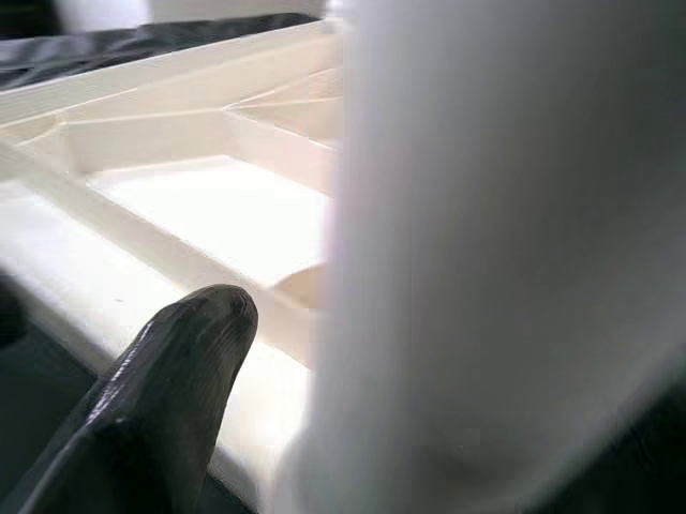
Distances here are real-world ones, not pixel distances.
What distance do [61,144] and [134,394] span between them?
0.734 ft

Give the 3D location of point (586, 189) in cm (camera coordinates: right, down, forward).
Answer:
(4.5, -1.2, 7.9)

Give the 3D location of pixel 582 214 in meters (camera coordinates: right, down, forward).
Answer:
(0.045, -0.007, 0.081)

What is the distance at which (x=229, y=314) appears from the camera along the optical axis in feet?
0.267

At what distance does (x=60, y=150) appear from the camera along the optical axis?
0.746 feet

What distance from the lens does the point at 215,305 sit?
82 millimetres

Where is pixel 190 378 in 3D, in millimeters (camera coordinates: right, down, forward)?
(-24, 19, 66)

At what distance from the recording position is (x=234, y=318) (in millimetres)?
82

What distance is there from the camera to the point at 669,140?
0.256 ft

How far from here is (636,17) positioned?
9.9 cm

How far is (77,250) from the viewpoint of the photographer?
0.552 ft

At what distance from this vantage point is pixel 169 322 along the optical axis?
73 mm

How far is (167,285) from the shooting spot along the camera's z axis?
0.522 feet
